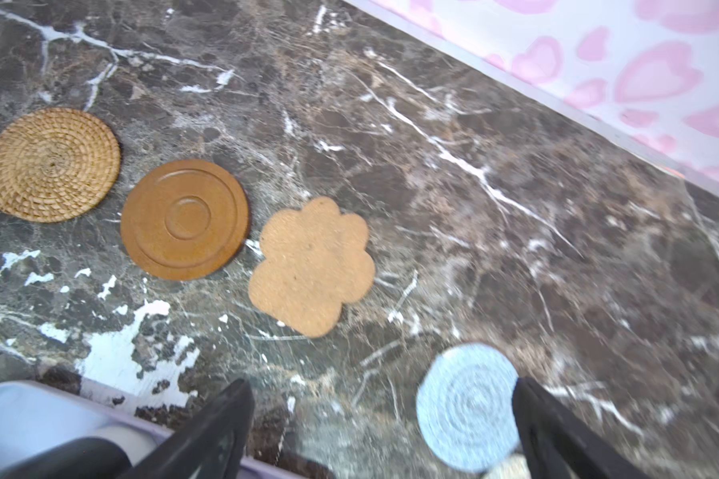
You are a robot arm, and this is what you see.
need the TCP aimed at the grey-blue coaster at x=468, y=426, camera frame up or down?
Down.
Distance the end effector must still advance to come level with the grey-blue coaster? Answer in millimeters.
91 mm.
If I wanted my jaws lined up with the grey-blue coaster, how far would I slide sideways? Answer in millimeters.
Right by 84 mm.
